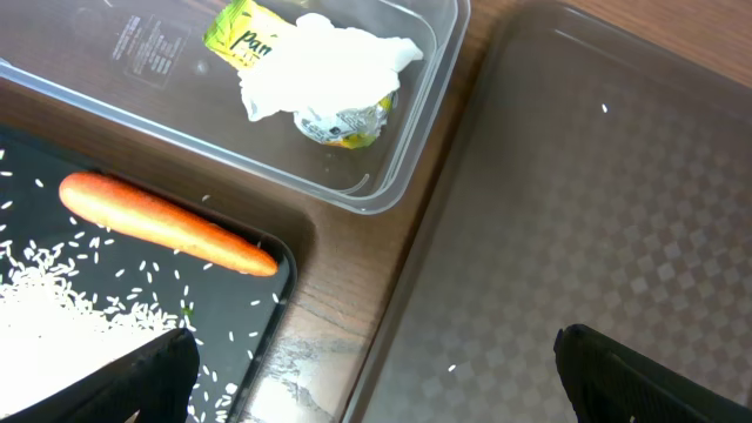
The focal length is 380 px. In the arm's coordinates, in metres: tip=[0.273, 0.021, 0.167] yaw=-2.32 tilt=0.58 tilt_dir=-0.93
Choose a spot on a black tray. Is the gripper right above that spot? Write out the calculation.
Black tray: at (223, 291)
Spot straight below the gripper: (348, 288)
Gap right in the picture ≈ -0.084 m
Gap up in the picture ≈ -0.003 m
Picture right, in the arm's axes = (cos(yaw), sin(yaw)) = (cos(-2.32), sin(-2.32)) = (-0.681, -0.732)
Picture up, in the arm's axes = (-sin(yaw), cos(yaw)) = (0.732, -0.681)
Move = gap right × picture right + gap up × picture up = -0.084 × (-0.681, -0.732) + (-0.003) × (0.732, -0.681) = (0.055, 0.064) m
New position = tip + move = (0.273, 0.021) + (0.055, 0.064) = (0.328, 0.085) m
Distance to move = √(0.055² + 0.064²) = 0.084 m
Lined up (within 0.02 m)? 0.084 ≥ 0.02, so no
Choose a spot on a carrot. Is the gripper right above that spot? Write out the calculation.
Carrot: at (111, 203)
Spot straight below the gripper: (348, 288)
Gap right in the picture ≈ -0.146 m
Gap up in the picture ≈ 0.053 m
Picture right, in the arm's axes = (cos(yaw), sin(yaw)) = (cos(-2.32), sin(-2.32)) = (-0.681, -0.732)
Picture up, in the arm's axes = (-sin(yaw), cos(yaw)) = (0.732, -0.681)
Move = gap right × picture right + gap up × picture up = -0.146 × (-0.681, -0.732) + 0.053 × (0.732, -0.681) = (0.138, 0.071) m
New position = tip + move = (0.273, 0.021) + (0.138, 0.071) = (0.411, 0.092) m
Distance to move = √(0.138² + 0.071²) = 0.155 m
Lined up (within 0.02 m)? 0.155 ≥ 0.02, so no
